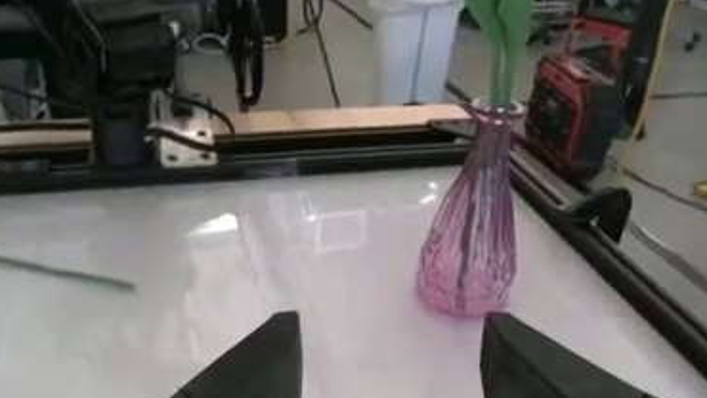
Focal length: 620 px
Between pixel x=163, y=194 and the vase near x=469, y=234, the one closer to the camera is the vase near x=469, y=234.
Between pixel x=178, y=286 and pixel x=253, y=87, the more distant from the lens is pixel x=253, y=87.
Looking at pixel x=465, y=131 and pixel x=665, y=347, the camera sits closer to pixel x=665, y=347.
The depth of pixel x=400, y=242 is 532mm.
